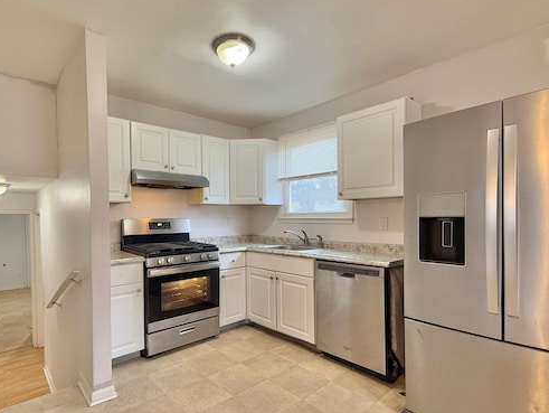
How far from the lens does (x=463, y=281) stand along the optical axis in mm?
1743

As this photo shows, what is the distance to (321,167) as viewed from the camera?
3.51m

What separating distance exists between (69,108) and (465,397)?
3.25m

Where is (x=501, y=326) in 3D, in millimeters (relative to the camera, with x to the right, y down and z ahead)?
(1136, 612, 1615)

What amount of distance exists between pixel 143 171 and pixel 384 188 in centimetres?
220

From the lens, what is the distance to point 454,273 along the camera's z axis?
1776 millimetres

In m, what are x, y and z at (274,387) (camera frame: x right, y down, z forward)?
(-0.01, 1.35, 2.17)

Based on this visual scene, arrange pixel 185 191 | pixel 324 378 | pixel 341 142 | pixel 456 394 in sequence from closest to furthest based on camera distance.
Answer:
pixel 456 394 → pixel 324 378 → pixel 341 142 → pixel 185 191

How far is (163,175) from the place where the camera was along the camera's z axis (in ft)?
9.67

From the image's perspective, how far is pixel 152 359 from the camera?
2502mm

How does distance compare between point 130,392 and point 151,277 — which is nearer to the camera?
point 130,392

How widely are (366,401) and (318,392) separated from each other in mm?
323

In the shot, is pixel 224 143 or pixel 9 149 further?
pixel 224 143

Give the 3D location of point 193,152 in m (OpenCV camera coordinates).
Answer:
(-0.91, -0.59, 3.32)

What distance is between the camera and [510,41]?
2.43 meters

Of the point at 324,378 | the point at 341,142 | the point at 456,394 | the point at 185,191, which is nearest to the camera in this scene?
the point at 456,394

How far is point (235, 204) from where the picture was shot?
3.73 m

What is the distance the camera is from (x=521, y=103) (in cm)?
162

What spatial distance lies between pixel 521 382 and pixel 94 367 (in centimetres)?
244

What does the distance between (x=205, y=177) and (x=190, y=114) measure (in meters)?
0.91

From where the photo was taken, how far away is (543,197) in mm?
1542

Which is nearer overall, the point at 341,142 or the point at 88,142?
the point at 88,142

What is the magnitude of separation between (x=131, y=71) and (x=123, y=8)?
850 mm
